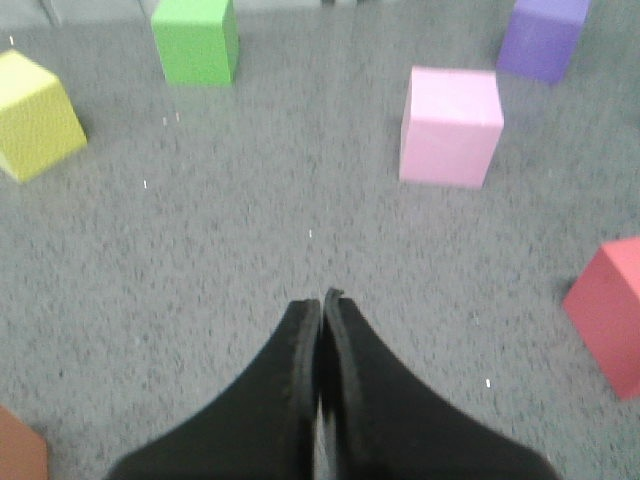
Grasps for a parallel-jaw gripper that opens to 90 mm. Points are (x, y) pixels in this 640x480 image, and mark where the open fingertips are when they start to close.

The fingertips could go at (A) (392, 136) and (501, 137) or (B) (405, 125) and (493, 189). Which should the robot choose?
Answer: A

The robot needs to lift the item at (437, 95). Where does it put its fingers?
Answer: [[386, 133], [506, 136]]

